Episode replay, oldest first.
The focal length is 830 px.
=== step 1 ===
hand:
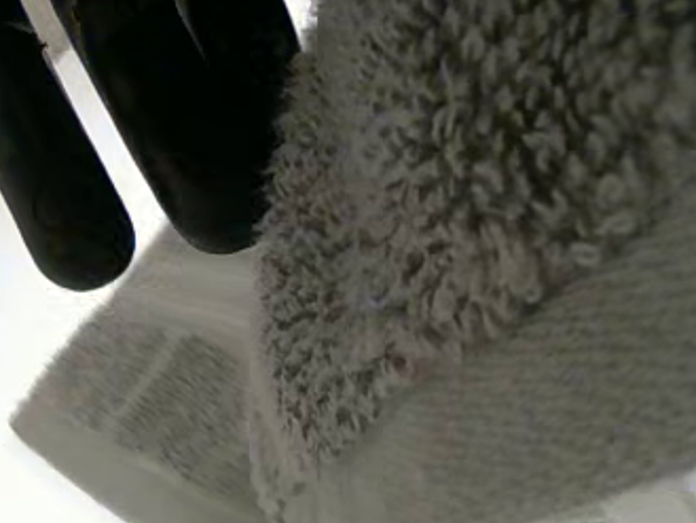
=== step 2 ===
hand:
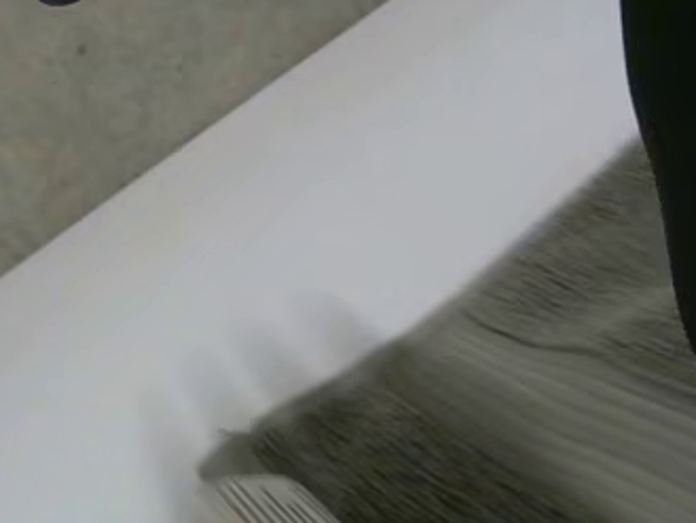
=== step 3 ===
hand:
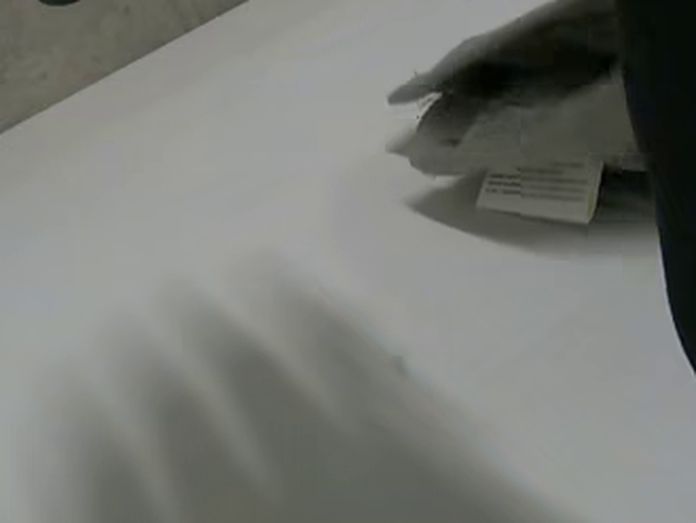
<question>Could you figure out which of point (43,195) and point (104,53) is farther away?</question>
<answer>Point (104,53)</answer>
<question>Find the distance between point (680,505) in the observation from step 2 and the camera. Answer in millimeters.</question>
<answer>199 mm</answer>
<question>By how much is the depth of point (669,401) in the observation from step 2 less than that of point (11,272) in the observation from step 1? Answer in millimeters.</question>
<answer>266 mm</answer>
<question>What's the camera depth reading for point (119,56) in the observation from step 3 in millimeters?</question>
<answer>667 mm</answer>
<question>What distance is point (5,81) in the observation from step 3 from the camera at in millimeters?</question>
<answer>630 mm</answer>
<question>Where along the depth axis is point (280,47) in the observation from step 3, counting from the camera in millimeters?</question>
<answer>539 mm</answer>
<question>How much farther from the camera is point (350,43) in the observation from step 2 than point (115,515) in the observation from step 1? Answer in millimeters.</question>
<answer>333 mm</answer>
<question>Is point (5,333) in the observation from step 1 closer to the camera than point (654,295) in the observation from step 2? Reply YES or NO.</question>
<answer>NO</answer>
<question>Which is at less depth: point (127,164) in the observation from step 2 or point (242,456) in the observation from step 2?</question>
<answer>Point (242,456) in the observation from step 2</answer>
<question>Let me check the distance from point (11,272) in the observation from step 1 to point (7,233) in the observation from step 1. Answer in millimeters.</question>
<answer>54 mm</answer>
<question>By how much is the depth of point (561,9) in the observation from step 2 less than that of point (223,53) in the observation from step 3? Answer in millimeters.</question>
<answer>103 mm</answer>
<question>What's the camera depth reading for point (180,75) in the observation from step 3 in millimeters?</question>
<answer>575 mm</answer>
